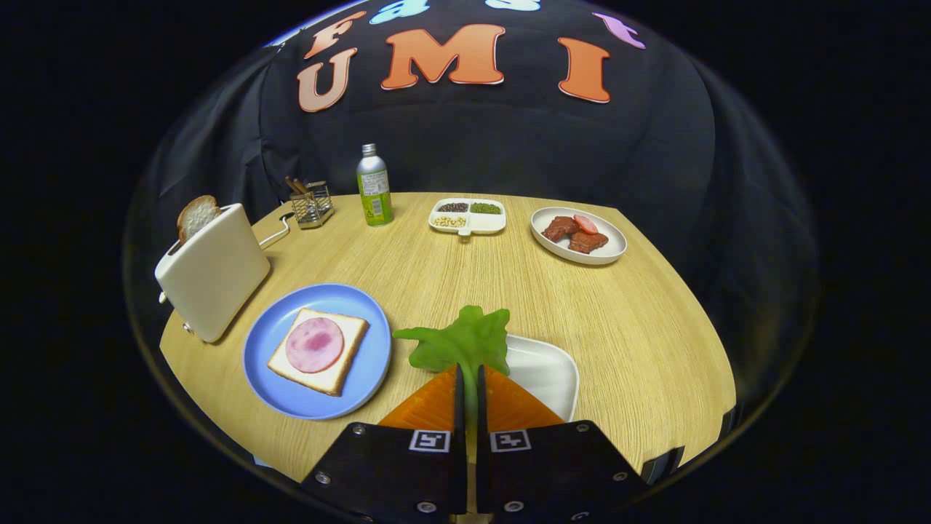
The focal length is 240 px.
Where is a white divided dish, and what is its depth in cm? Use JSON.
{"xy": [483, 223], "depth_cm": 47.2}
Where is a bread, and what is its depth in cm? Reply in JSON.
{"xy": [324, 380], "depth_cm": 17.8}
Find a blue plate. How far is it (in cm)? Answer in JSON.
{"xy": [337, 299], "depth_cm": 28.2}
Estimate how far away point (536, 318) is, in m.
0.290
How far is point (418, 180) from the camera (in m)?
0.702
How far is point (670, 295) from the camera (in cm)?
32.0
